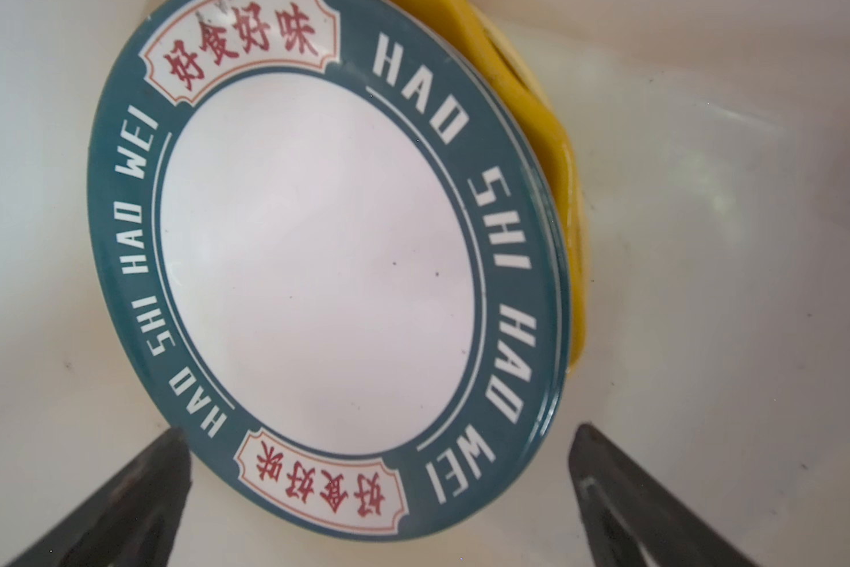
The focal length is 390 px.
Q1. Is the gripper's aim off the lettered plate located at (318, 261) by no more than 0.52 inches? Return JSON.
A1. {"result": false}

Q2. How far forward until the jaws are level with the lettered plate located at (318, 261), in inches? Return JSON.
A2. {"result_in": 2.3}

